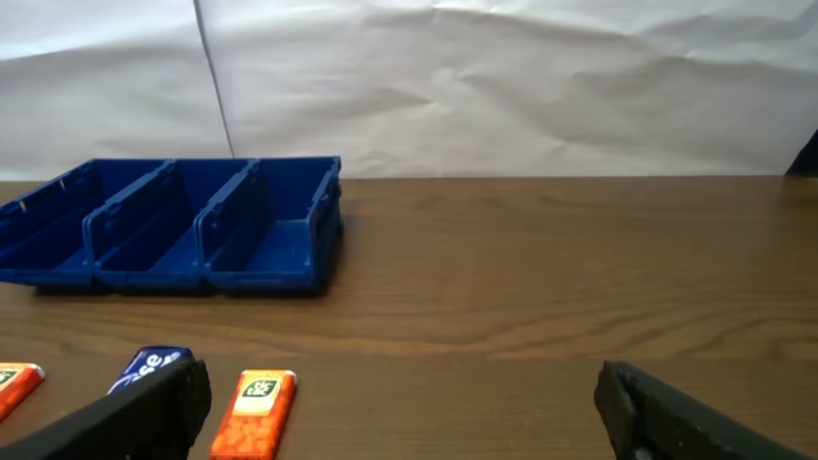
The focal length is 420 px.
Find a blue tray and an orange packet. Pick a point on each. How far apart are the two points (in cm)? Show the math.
Blue tray: at (134, 224), depth ≈ 40.9 cm
Orange packet: at (248, 435), depth ≈ 25.2 cm
Difference across the image ≈ 21.6 cm
Depth difference = 40.9 - 25.2 = 15.7 cm
Straight-line distance = sqrt(difference across the image^2 + depth difference^2) = sqrt(21.6^2 + 15.7^2) = 26.7 cm
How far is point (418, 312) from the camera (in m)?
0.369
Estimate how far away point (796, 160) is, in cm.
59.2
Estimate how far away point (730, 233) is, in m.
0.477
